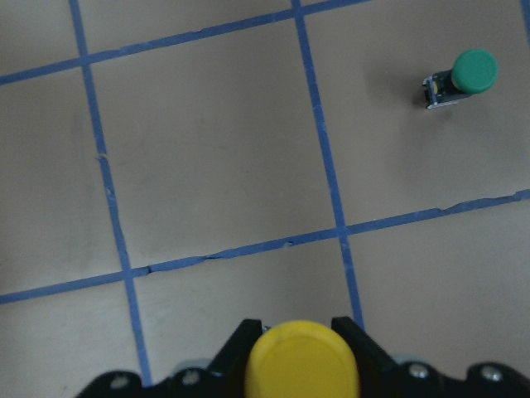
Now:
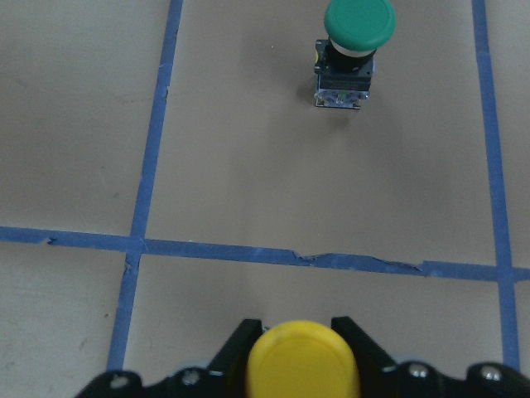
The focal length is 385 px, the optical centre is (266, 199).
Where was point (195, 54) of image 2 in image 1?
[333, 93]
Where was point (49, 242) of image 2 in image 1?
[289, 244]
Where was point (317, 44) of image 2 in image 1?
[434, 78]
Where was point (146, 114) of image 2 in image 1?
[317, 146]
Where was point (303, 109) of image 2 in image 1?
[419, 114]
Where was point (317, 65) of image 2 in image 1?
[437, 93]
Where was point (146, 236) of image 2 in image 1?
[346, 224]
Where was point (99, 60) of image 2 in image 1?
[269, 116]
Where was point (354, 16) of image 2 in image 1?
[471, 72]
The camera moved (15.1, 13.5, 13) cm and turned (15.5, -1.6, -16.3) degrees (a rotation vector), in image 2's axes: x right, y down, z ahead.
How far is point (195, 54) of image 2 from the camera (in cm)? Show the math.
In image 1: (333, 93)
Lens distortion: small
With the camera's turn undone = (333, 93) rotated by (-15.5, 1.6, 16.3) degrees = (354, 222)
Parallax in y = 222 - 54 = 168 px
Pixels from centre = 222 - 199 = 23 px
Depth = (focal length * move down - pixels from centre * move ahead) / parallax = (385 * 13.5 - 23 * 13) / 168 = (5197.5 - 299) / 168 = 4898.5 / 168 = 29.2 cm
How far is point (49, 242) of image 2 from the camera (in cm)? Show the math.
In image 1: (289, 244)
Lens distortion: small
With the camera's turn undone = (289, 244) rotated by (-15.5, 1.6, 16.3) degrees = (272, 361)
Parallax in x = 272 - 49 = 223 px
Pixels from centre = 272 - 266 = 6 px
Depth = (focal length * move right - pixels from centre * move ahead) / parallax = (385 * 15.1 - 6 * 13) / 223 = (5813.5 - 78) / 223 = 5735.5 / 223 = 25.7 cm
